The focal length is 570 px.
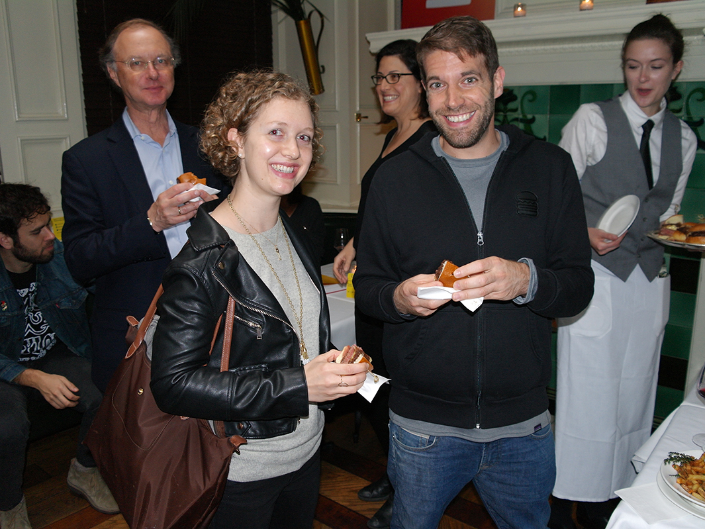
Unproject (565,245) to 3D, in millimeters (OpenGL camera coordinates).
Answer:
(577, 52, -1538)

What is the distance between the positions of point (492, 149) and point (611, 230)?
1072 mm

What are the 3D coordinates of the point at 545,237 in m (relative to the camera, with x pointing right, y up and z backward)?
(0.52, 0.07, -1.54)

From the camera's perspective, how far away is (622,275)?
8.24 feet

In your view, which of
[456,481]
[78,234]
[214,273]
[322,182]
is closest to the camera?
[214,273]

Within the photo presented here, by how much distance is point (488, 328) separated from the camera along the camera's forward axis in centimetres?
148

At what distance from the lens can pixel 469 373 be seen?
58.2 inches

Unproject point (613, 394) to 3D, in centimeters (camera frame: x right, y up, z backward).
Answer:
(117, -58, -254)

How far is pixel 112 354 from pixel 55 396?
31.7 inches

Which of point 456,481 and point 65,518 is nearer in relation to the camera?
point 456,481

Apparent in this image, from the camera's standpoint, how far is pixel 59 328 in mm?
2975

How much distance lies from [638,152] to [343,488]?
2.13 m

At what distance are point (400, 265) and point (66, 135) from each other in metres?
2.87

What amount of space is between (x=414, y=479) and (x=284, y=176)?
0.86m

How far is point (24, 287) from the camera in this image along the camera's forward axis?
288cm

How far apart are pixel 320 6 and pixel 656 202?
311 centimetres

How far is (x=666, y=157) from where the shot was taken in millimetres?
2538

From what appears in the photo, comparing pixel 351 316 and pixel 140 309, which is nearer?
pixel 140 309

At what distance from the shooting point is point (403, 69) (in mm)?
2682

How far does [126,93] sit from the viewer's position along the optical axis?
84.2 inches

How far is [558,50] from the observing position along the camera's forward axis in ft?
11.7

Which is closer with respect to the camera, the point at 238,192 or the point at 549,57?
the point at 238,192

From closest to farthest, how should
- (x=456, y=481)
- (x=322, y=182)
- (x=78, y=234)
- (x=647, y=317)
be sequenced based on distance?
(x=456, y=481) → (x=78, y=234) → (x=647, y=317) → (x=322, y=182)
